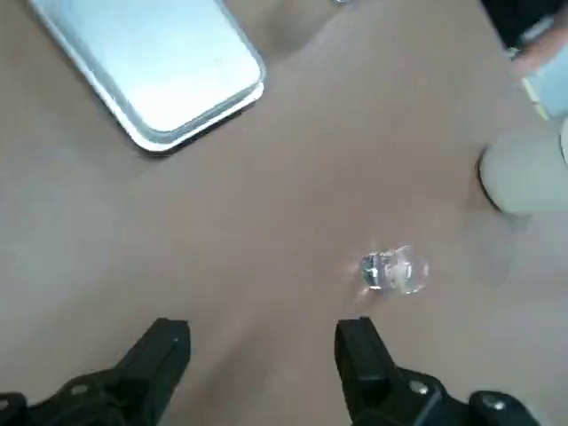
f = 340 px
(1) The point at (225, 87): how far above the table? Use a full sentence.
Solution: The point at (225, 87) is 3.2 cm above the table.
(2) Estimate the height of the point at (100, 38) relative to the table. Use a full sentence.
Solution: Measured up from the table, the point at (100, 38) is at 3.0 cm.
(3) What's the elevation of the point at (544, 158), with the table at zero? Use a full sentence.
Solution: The point at (544, 158) is 10.1 cm above the table.
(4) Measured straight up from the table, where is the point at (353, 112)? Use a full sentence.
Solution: Relative to the table, the height of the point at (353, 112) is 0.0 cm.
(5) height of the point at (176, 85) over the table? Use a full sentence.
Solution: Relative to the table, the height of the point at (176, 85) is 3.1 cm.
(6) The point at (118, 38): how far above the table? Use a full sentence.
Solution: Relative to the table, the height of the point at (118, 38) is 3.1 cm.
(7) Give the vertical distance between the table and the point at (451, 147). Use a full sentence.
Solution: Relative to the table, the height of the point at (451, 147) is 0.0 cm.
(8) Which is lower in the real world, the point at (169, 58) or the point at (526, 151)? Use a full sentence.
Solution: Of the point at (169, 58) and the point at (526, 151), the point at (169, 58) is lower.
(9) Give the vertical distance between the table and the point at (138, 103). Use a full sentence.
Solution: Relative to the table, the height of the point at (138, 103) is 3.0 cm.
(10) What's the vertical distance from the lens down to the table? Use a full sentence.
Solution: The lens's height over the table is 31.5 cm.
